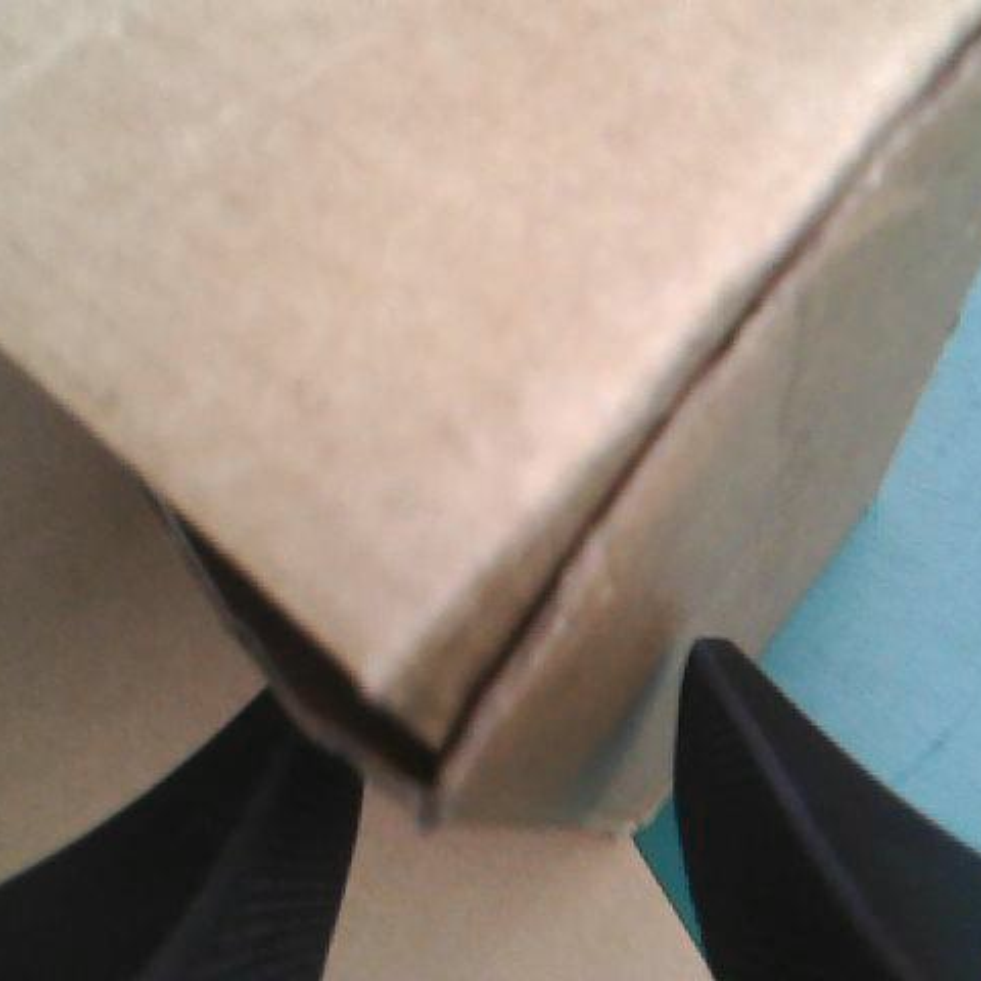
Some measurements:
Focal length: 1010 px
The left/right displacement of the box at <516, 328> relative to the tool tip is 1 millimetre left.
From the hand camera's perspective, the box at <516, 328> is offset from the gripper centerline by 57 millimetres up.
